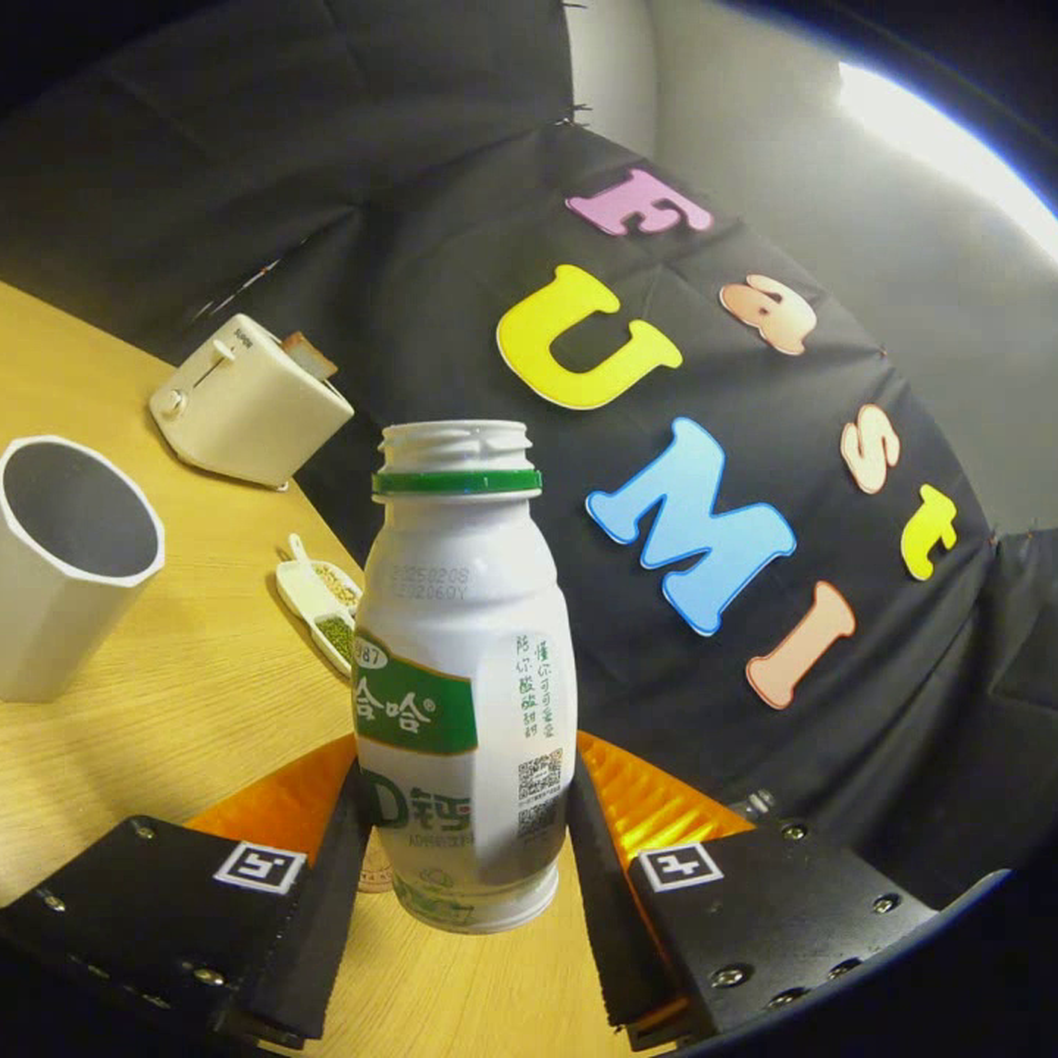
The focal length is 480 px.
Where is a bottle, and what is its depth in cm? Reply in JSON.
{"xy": [459, 676], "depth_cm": 9.4}
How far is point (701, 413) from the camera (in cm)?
81.2
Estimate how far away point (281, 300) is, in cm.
86.5
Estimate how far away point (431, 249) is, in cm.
85.6
